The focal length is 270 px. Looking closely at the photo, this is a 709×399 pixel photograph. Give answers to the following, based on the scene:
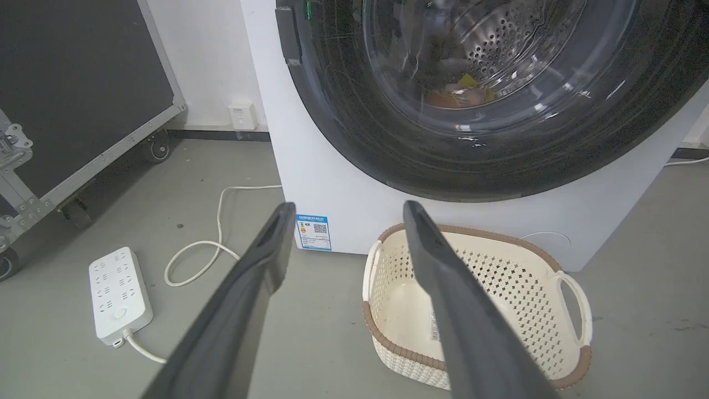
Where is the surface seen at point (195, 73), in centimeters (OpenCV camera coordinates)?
(-59.4, -44.7, 98.6)

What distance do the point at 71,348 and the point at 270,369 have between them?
16.55 inches

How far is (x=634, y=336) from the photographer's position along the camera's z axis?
0.47 meters

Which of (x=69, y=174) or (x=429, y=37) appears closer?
(x=429, y=37)

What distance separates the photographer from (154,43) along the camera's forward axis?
0.89 metres

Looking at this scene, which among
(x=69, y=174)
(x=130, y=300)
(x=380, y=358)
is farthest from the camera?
(x=69, y=174)

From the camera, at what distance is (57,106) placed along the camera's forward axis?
0.62 metres

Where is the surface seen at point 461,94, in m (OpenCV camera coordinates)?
(0.160, -0.148, 0.400)

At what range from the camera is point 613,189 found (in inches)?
16.45

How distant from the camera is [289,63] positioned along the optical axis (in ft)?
1.10

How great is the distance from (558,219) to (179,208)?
96.4 centimetres

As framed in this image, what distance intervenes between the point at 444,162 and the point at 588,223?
309mm

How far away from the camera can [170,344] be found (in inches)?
19.89

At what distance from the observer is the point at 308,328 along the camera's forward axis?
1.701ft

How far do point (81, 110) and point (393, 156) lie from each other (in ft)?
2.77

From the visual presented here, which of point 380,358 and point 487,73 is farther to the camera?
point 380,358

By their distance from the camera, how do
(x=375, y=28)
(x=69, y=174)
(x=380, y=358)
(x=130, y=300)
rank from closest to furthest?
(x=375, y=28) → (x=380, y=358) → (x=130, y=300) → (x=69, y=174)

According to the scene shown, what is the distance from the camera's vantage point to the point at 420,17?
13.62 inches

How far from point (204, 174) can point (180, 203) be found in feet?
0.50

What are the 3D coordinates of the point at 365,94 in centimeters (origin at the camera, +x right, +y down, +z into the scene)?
(1.5, -13.7, 37.2)

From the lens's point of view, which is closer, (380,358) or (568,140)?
(568,140)

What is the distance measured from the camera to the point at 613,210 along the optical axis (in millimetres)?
443
